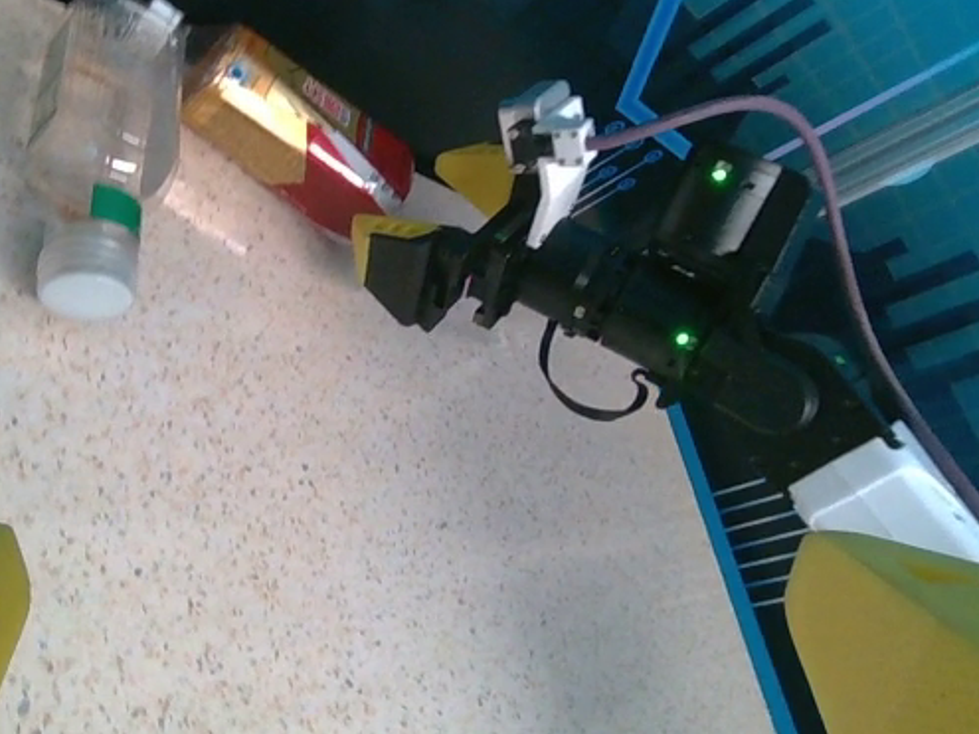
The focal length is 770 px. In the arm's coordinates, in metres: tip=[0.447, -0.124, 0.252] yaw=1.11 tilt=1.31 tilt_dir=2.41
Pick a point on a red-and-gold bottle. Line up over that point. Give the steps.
Red-and-gold bottle: at (291, 131)
Spot straight below the gripper: left of the picture
Gap right in the picture ≈ 0.079 m
Gap up in the picture ≈ 0.316 m
Picture right, in the arm's axes = (cos(yaw), sin(yaw)) = (cos(1.11), sin(1.11)) = (0.445, 0.896)
Picture up, in the arm's axes = (-sin(yaw), cos(yaw)) = (-0.896, 0.445)
Move = gap right * picture right + gap up * picture up = 0.079 * (0.445, 0.896) + 0.316 * (-0.896, 0.445) = (-0.248, 0.211) m
New position = tip + move = (0.447, -0.124) + (-0.248, 0.211) = (0.199, 0.087) m
Distance to move = sqrt((-0.248)^2 + 0.211^2) = 0.326 m
Lined up already (within 0.02 m)? 0.326 >= 0.02, so no
